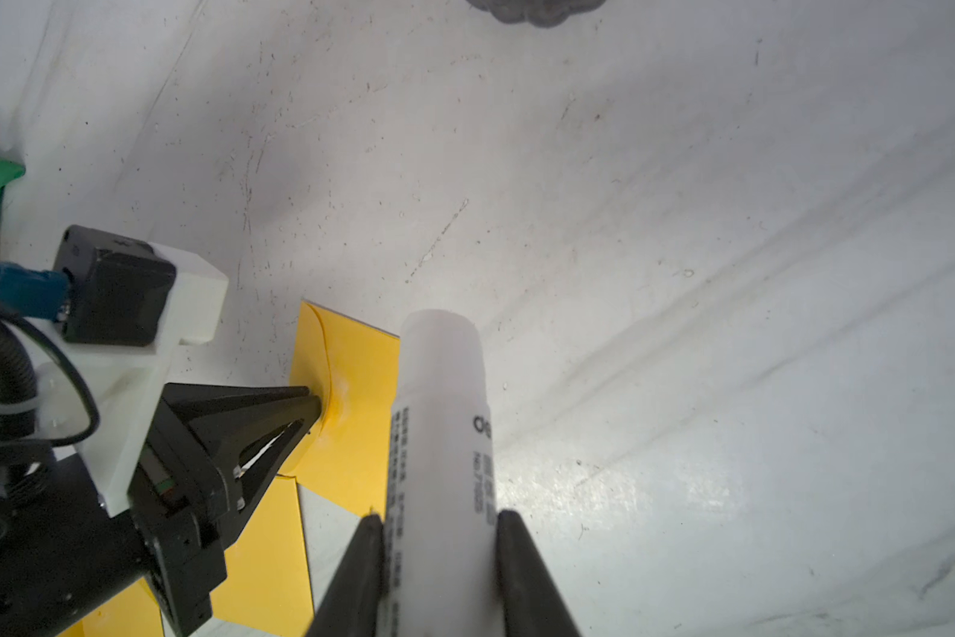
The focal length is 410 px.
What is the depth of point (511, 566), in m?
0.073
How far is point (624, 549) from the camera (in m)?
0.201
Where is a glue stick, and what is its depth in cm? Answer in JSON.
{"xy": [441, 608], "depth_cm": 6.8}
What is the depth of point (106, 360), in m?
0.136
